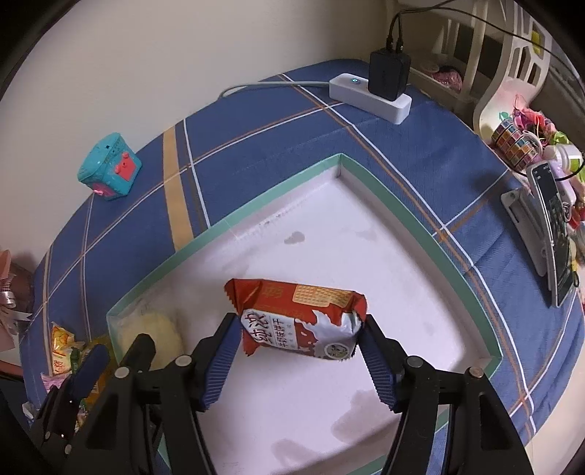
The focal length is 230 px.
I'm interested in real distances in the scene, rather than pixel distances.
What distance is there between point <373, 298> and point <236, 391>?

13.7 centimetres

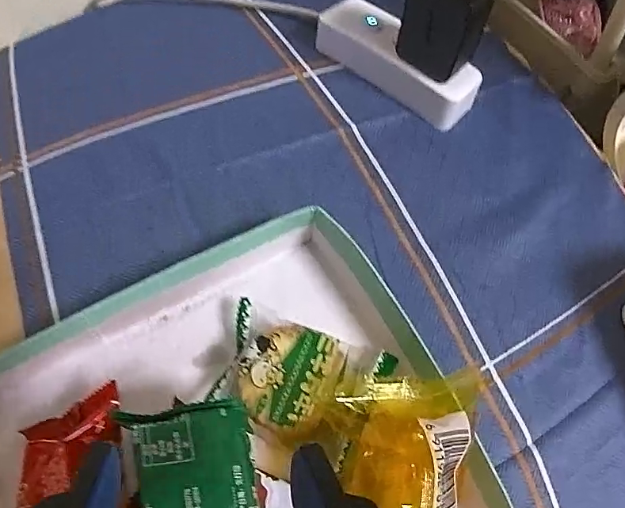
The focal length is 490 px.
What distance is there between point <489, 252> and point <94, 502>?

25.0 centimetres

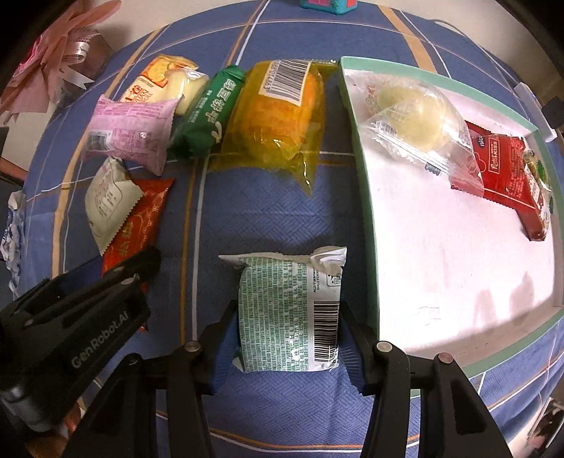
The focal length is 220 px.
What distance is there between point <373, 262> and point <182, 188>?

13.5 centimetres

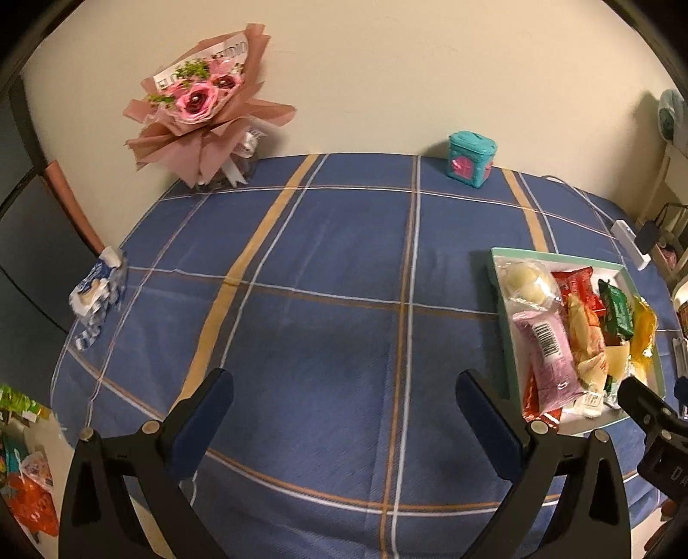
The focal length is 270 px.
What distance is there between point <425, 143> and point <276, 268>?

41.0 centimetres

